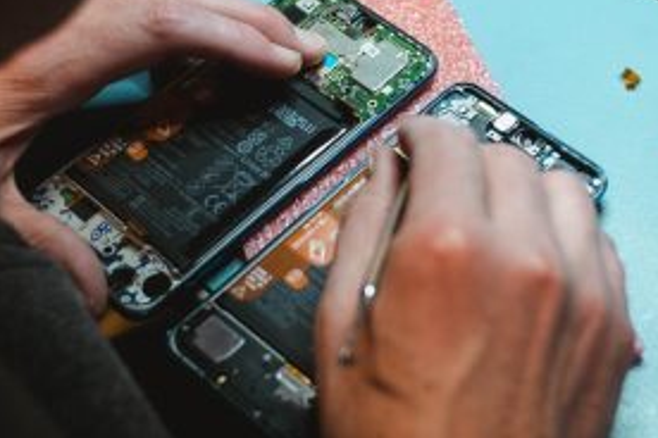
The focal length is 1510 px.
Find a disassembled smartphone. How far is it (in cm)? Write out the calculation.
Location: (294, 279)
Edge pixels: (213, 384), (518, 113)
Span in pixels = √((518 - 213)² + (384 - 113)²) = 408 px
Physical span ≈ 12.9 cm
Depth = focal length × physical span / span in pixels = 1510 × 12.9 / 408 = 47.7 cm
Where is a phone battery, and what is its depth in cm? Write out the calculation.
Location: (206, 158)
Edge pixels: (106, 205), (325, 101)
Span in pixels = √((325 - 106)² + (205 - 101)²) = 242 px
Physical span ≈ 8.2 cm
Depth = focal length × physical span / span in pixels = 1510 × 8.2 / 242 = 51.2 cm
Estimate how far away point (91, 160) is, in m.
0.507
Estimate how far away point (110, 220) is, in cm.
49.7
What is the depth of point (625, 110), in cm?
53.7
